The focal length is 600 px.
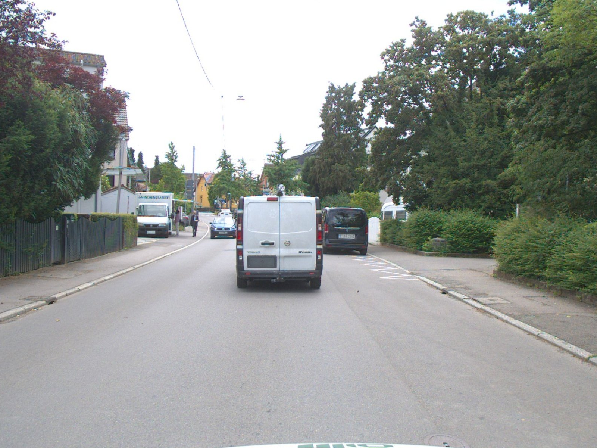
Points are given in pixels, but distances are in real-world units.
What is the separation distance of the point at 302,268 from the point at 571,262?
5.33 metres

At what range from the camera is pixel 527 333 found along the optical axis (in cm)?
859

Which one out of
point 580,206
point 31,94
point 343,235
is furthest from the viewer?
point 343,235

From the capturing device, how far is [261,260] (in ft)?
39.9

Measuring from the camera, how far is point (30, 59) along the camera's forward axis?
38.4ft

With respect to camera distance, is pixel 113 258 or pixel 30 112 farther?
pixel 113 258

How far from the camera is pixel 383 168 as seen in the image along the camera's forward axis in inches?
1228

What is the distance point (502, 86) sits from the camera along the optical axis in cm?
2659

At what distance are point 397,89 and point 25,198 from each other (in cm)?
1751

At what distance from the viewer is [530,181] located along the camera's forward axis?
47.2ft

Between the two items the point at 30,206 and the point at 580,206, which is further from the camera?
the point at 580,206

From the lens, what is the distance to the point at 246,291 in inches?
497

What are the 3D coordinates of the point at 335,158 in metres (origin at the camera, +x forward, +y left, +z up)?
(59.50, -3.65, 6.12)

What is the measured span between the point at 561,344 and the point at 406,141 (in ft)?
78.8

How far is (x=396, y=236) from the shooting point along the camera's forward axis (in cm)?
2879

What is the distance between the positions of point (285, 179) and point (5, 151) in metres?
43.9

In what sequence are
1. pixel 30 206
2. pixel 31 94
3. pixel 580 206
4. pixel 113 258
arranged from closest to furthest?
pixel 31 94 < pixel 30 206 < pixel 580 206 < pixel 113 258

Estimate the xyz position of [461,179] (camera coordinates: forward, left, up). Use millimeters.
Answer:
(26520, -7218, 1902)

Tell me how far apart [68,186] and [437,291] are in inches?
387

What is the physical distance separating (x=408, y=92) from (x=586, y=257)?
1829cm

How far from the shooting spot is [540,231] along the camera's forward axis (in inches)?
545

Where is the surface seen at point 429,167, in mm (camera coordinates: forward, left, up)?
(26549, -5808, 2405)

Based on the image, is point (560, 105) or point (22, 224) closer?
point (22, 224)
